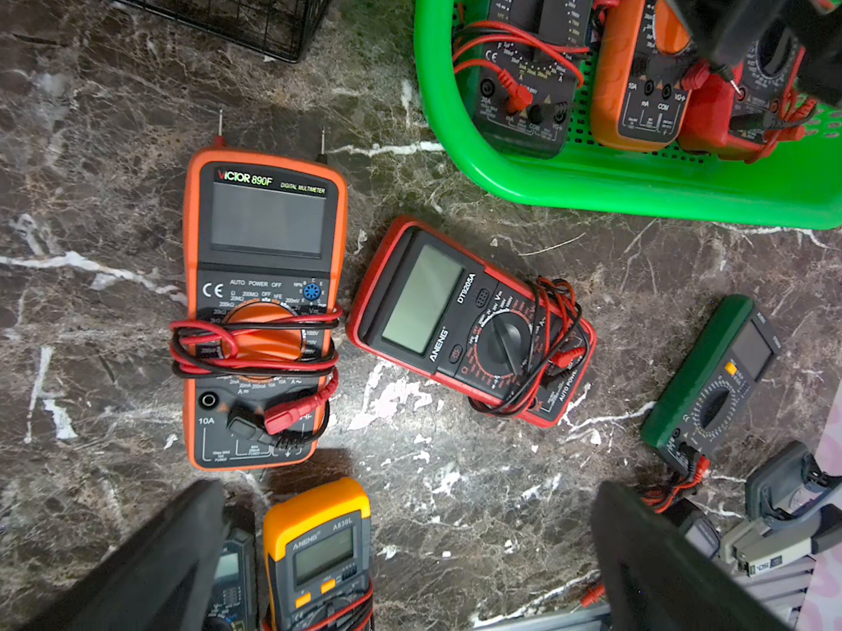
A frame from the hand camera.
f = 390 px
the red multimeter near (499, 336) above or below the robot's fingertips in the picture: Above.
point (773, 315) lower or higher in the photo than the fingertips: Higher.
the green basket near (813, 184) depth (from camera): 29 cm.
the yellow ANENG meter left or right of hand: Left.
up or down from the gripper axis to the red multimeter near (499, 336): Down.
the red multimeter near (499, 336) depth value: 27 cm.
